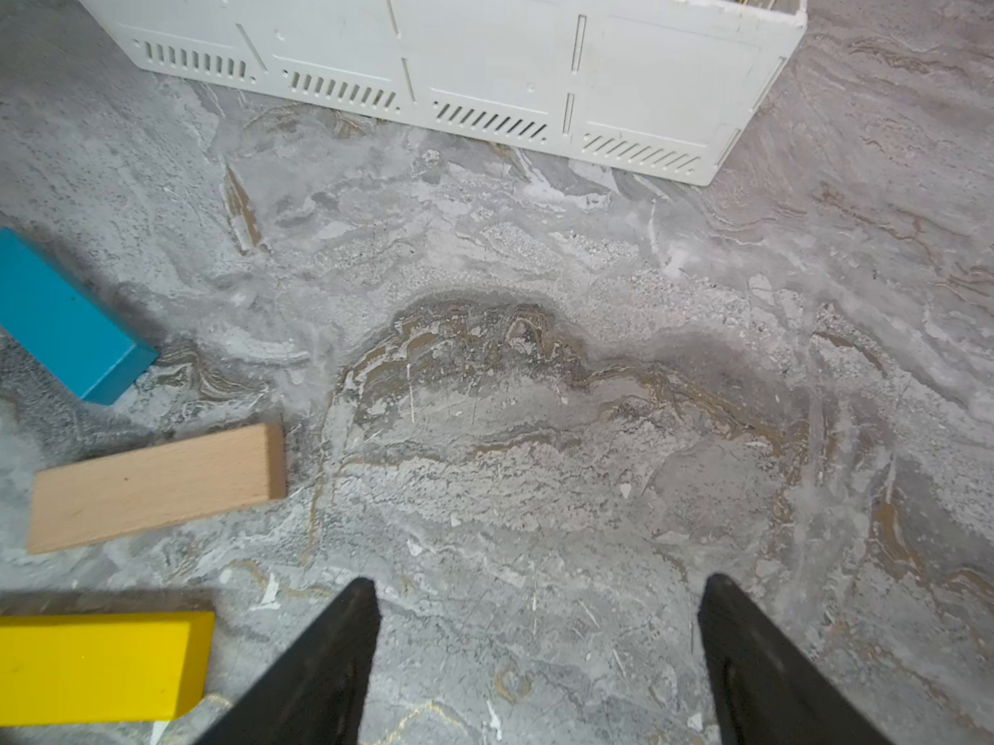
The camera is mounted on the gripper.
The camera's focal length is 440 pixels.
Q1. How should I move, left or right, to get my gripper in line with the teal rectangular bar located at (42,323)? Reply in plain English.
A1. The teal rectangular bar located at (42,323)? left.

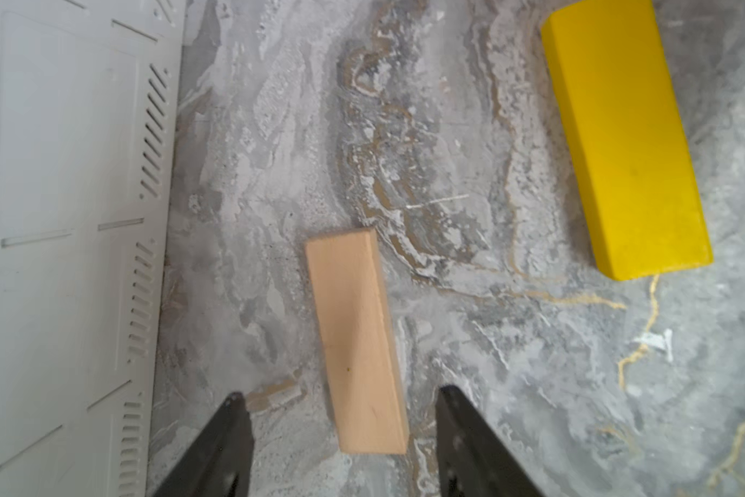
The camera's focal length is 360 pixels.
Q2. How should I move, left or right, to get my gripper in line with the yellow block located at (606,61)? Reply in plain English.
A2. The yellow block? right.

